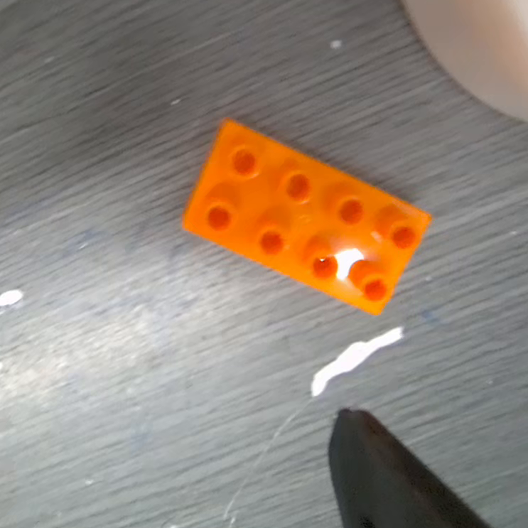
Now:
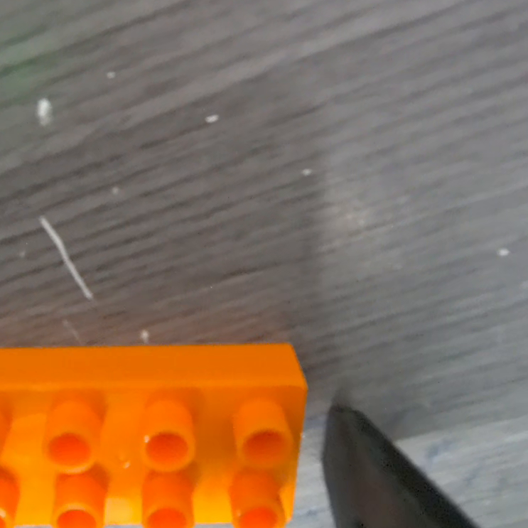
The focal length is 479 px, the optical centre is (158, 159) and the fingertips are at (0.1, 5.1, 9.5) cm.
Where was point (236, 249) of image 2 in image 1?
[18, 112]
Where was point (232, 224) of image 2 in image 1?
[13, 95]
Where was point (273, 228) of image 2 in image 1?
[37, 96]
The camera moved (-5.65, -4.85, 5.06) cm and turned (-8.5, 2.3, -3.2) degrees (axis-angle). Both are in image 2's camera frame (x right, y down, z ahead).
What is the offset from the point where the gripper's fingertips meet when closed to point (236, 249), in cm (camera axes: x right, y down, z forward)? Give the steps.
In image 1: (18, 112)
Lens distortion: small
With the camera's turn undone = (18, 112) rotated by (8.5, -2.3, 3.2) degrees = (-2, 29)
Disparity in x = -2 - 236 = -238 px
Pixels from centre = -2 - 158 = -160 px
Depth = (focal length · move right - pixels from centre · move ahead) / disparity = (479 · (-5.65) - (-160) · 5.06) / (-238) = (-2706.35 - (-809.6)) / (-238) = -1896.75 / (-238) = 8.0 cm
Right of the camera = (x - centre x) · depth / focal length = (236 - 158) · 8.0 / 479 = 1.3 cm
Down from the camera = (y - centre y) · depth / focal length = (249 - 159) · 8.0 / 479 = 1.5 cm
From the fingertips = (right, down, depth) - fingertips = (1.3, 1.5, 8.0) - (0.1, 5.1, 9.5) = (1.2, -3.6, -1.5) cm
Is that point where the fingertips would close? no
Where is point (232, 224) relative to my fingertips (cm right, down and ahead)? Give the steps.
In image 1: (13, 95)
Lens distortion: small
With the camera's turn undone = (13, 95) rotated by (8.5, -2.3, 3.2) degrees = (-7, 10)
Disparity in x = -7 - 232 = -239 px
Pixels from centre = -7 - 158 = -165 px
Depth = (focal length · move right - pixels from centre · move ahead) / disparity = (479 · (-5.65) - (-165) · 5.06) / (-239) = (-2706.35 - (-834.9)) / (-239) = -1871.45 / (-239) = 7.8 cm
Right of the camera = (x - centre x) · depth / focal length = (232 - 158) · 7.8 / 479 = 1.2 cm
Down from the camera = (y - centre y) · depth / focal length = (224 - 159) · 7.8 / 479 = 1.1 cm
From the fingertips = (right, down, depth) - fingertips = (1.2, 1.1, 7.8) - (0.1, 5.1, 9.5) = (1.1, -4.0, -1.7) cm
Is that point where the fingertips would close? no
